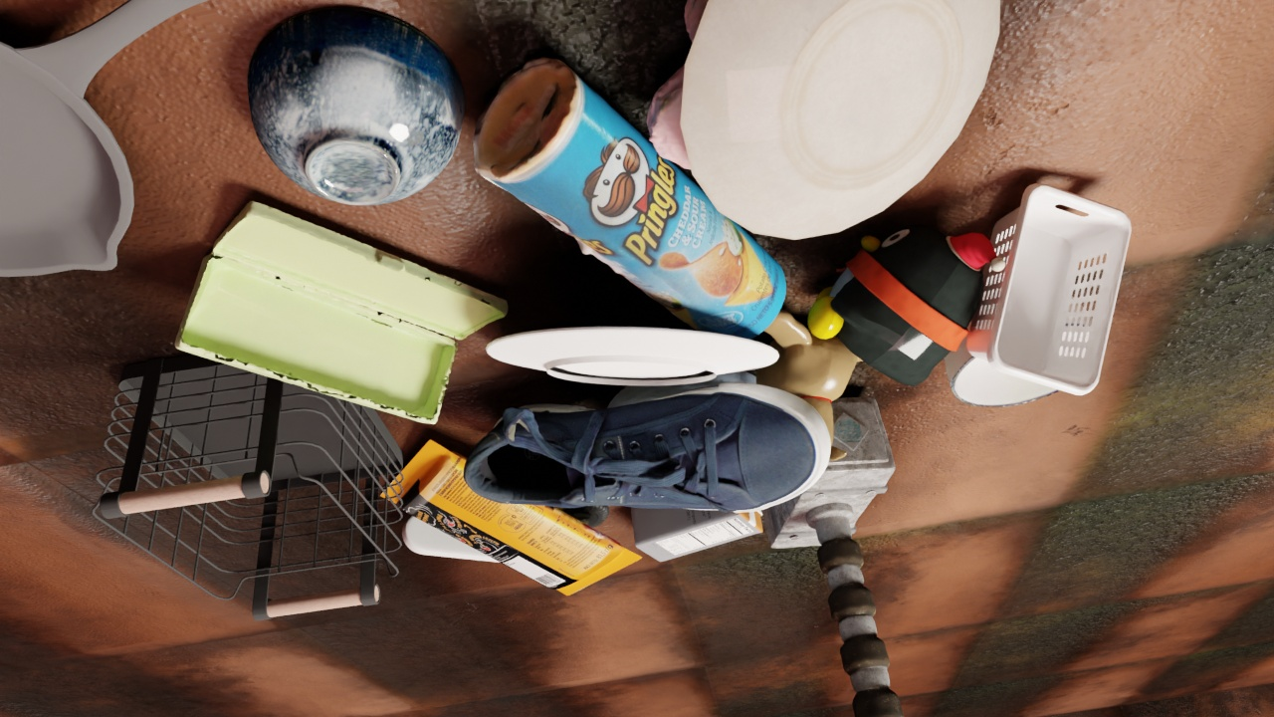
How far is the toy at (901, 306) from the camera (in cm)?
63.6
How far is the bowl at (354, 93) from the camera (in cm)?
48.4
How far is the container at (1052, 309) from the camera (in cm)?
62.4
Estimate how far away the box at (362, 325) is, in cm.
62.2
